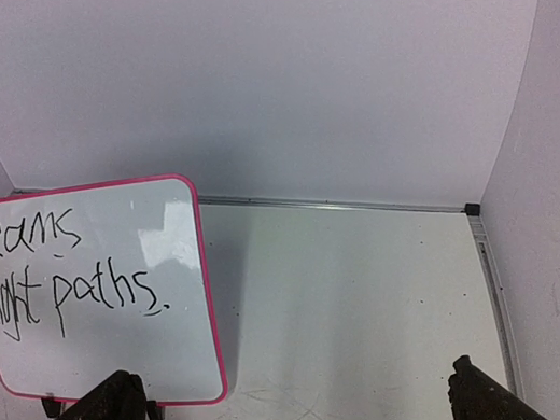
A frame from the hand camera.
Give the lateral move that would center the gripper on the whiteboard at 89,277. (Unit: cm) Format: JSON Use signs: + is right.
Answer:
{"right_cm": -23.5}
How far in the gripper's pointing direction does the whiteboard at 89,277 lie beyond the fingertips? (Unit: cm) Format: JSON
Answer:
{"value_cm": 24.0}
